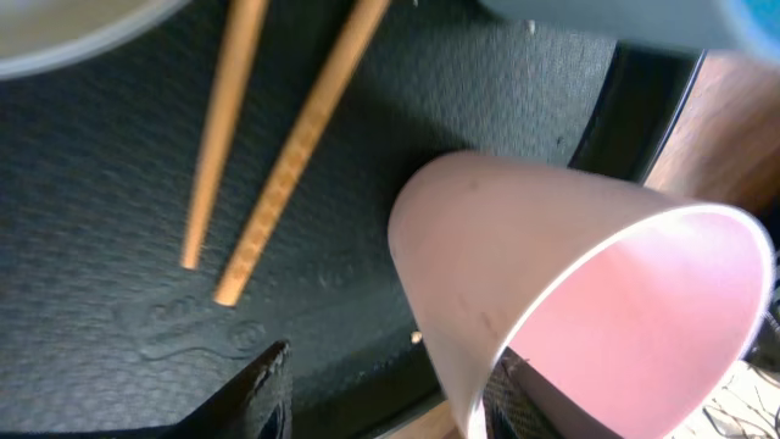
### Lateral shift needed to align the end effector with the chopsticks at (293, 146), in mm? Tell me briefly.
Just about 31mm left.

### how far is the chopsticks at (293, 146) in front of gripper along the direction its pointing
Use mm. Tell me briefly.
Approx. 55mm.

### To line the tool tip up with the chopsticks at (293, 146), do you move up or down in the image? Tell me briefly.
I'd say up.

